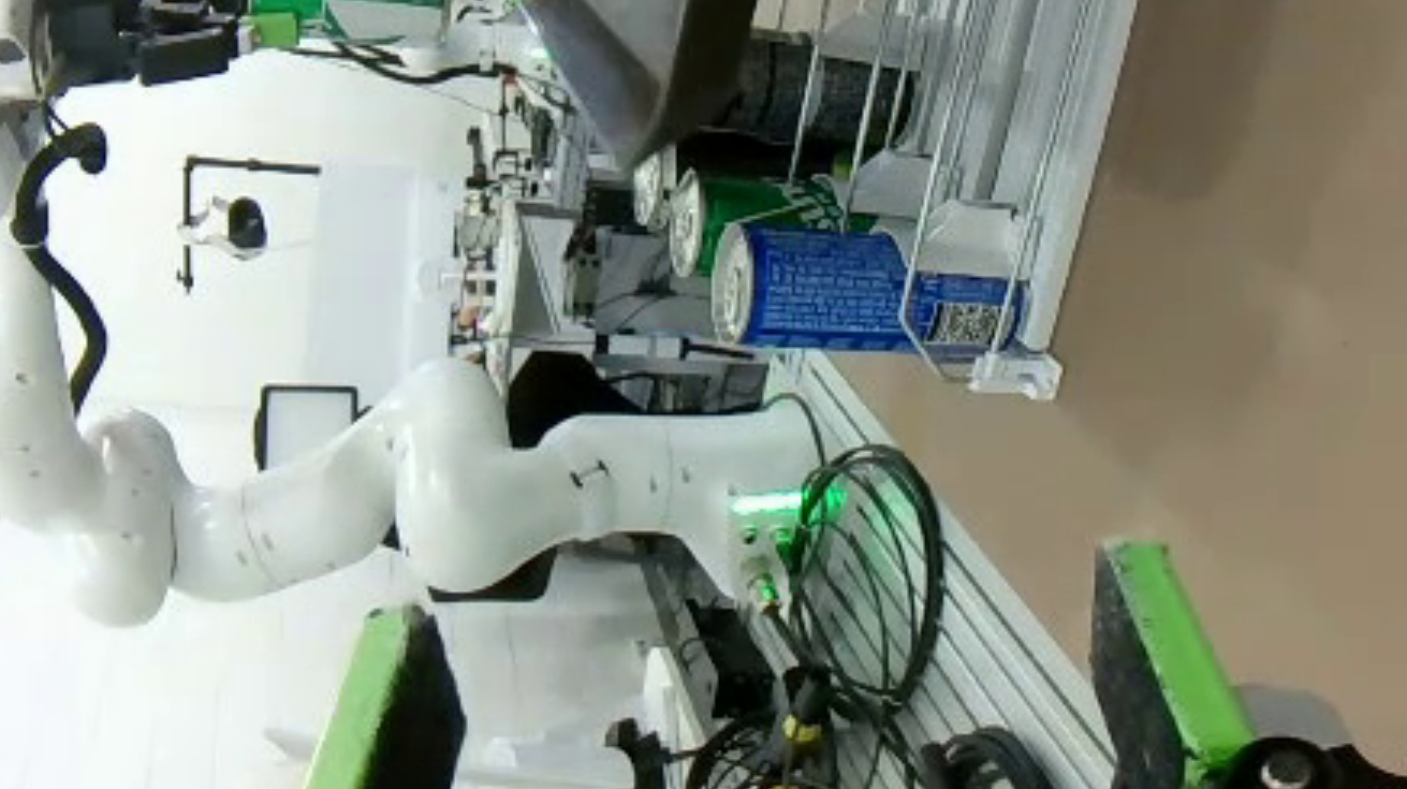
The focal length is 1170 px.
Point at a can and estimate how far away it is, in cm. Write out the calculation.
Pixel: (706, 204)
Endpoints: (671, 223), (870, 223)
Span in the image = 870 - 671 = 199 px
Physical span ≈ 9.7 cm
Distance from the camera = focal length × physical span / span in the image = 1170 × 9.7 / 199 = 57.0 cm
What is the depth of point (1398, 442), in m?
0.336
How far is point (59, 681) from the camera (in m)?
2.710
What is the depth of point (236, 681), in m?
2.996
